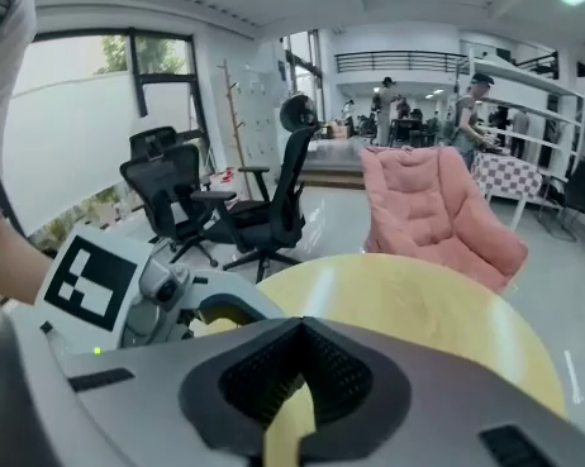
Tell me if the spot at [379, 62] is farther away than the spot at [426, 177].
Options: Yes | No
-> Yes
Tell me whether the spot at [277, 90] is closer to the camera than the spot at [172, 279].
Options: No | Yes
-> No
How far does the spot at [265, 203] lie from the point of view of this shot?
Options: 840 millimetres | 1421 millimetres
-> 1421 millimetres
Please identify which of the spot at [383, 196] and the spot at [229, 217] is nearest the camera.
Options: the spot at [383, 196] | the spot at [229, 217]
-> the spot at [383, 196]
